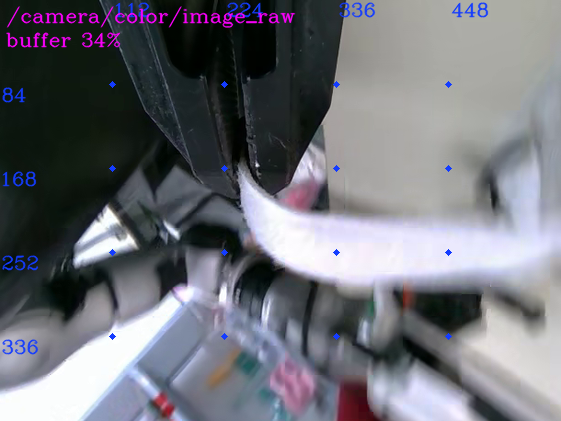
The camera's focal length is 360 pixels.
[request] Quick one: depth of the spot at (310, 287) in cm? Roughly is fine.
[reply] Roughly 30 cm.
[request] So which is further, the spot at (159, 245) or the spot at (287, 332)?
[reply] Farther: the spot at (159, 245)
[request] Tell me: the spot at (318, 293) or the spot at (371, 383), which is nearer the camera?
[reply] Going with the spot at (371, 383).
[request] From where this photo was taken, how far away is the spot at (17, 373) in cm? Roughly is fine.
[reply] Close to 27 cm.
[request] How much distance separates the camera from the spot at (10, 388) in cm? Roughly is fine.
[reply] I'd say 28 cm.
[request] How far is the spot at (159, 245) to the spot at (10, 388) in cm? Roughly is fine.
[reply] approx 16 cm
